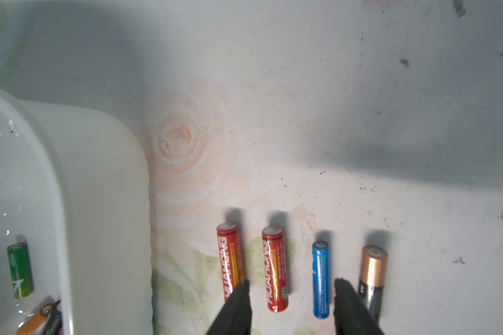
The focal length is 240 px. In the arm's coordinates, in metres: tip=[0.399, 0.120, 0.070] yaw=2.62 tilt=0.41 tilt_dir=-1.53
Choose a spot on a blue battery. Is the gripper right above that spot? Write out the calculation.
Blue battery: at (320, 248)
Spot straight below the gripper: (305, 226)
Error right in the picture ≈ 0.010 m
Error up in the picture ≈ -0.009 m
Picture right, in the arm's axes = (cos(yaw), sin(yaw)) = (cos(2.62), sin(2.62)) = (-0.867, 0.498)
Picture up, in the arm's axes = (-sin(yaw), cos(yaw)) = (-0.498, -0.867)
Move = error right · picture right + error up · picture up = 0.010 · (-0.867, 0.498) + (-0.009) · (-0.498, -0.867) = (-0.004, 0.013) m
Target = tip + move = (0.399, 0.120) + (-0.004, 0.013) = (0.395, 0.133) m
Distance to move = √((-0.004)² + 0.013²) = 0.014 m
Lined up (within 0.02 m)? 0.014 < 0.02, so yes
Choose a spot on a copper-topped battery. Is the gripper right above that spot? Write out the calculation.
Copper-topped battery: at (374, 257)
Spot straight below the gripper: (305, 226)
Error right in the picture ≈ 0.041 m
Error up in the picture ≈ -0.009 m
Picture right, in the arm's axes = (cos(yaw), sin(yaw)) = (cos(2.62), sin(2.62)) = (-0.867, 0.498)
Picture up, in the arm's axes = (-sin(yaw), cos(yaw)) = (-0.498, -0.867)
Move = error right · picture right + error up · picture up = 0.041 · (-0.867, 0.498) + (-0.009) · (-0.498, -0.867) = (-0.031, 0.028) m
Target = tip + move = (0.399, 0.120) + (-0.031, 0.028) = (0.368, 0.148) m
Distance to move = √((-0.031)² + 0.028²) = 0.042 m
Lined up (within 0.02 m)? 0.042 ≥ 0.02, so no
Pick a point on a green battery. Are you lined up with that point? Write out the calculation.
Green battery: at (19, 257)
Spot straight below the gripper: (305, 226)
Error right in the picture ≈ -0.234 m
Error up in the picture ≈ -0.046 m
Picture right, in the arm's axes = (cos(yaw), sin(yaw)) = (cos(2.62), sin(2.62)) = (-0.867, 0.498)
Picture up, in the arm's axes = (-sin(yaw), cos(yaw)) = (-0.498, -0.867)
Move = error right · picture right + error up · picture up = -0.234 · (-0.867, 0.498) + (-0.046) · (-0.498, -0.867) = (0.226, -0.077) m
Target = tip + move = (0.399, 0.120) + (0.226, -0.077) = (0.625, 0.043) m
Distance to move = √(0.226² + (-0.077)²) = 0.239 m
Lined up (within 0.02 m)? 0.239 ≥ 0.02, so no
